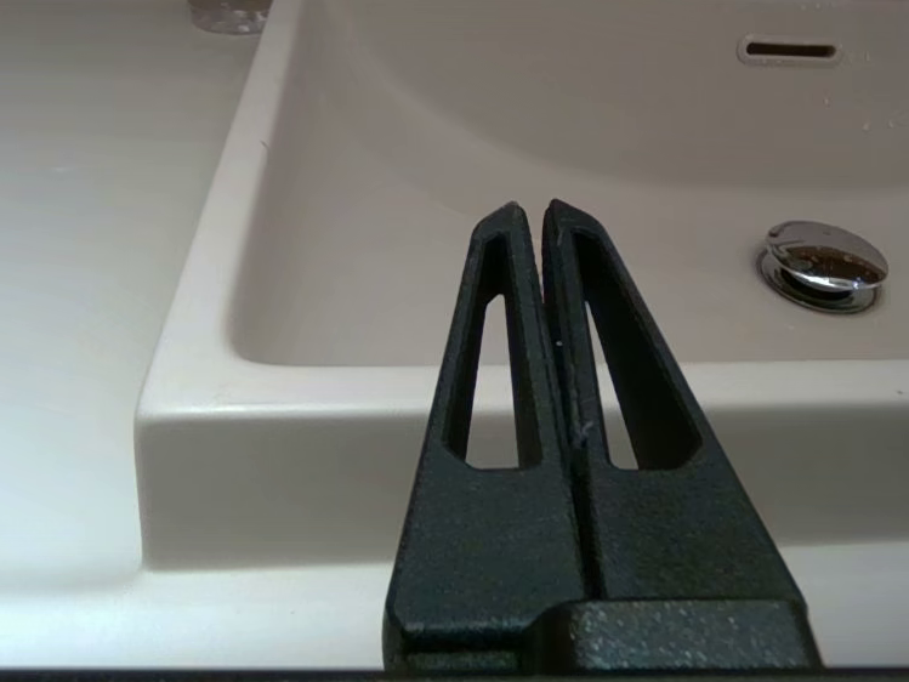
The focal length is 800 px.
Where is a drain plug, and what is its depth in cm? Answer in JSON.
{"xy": [823, 265], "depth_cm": 42.2}
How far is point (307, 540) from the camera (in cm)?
19.8
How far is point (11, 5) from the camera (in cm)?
48.8
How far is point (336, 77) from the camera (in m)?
0.411
